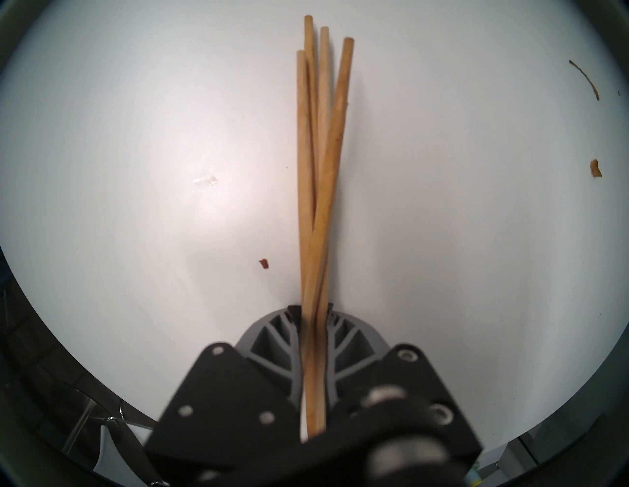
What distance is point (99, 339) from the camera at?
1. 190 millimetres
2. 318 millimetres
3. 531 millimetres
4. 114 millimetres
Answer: 4.
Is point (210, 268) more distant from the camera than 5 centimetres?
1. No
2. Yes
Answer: 2.
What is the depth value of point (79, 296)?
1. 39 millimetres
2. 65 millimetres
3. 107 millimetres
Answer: 3.
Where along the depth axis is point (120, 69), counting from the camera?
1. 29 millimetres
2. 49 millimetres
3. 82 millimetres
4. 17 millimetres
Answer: 3.
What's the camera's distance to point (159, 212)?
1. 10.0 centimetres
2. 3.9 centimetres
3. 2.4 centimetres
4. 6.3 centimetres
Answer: 1.
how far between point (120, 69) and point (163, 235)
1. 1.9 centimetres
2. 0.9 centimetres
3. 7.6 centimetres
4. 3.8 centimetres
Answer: 3.
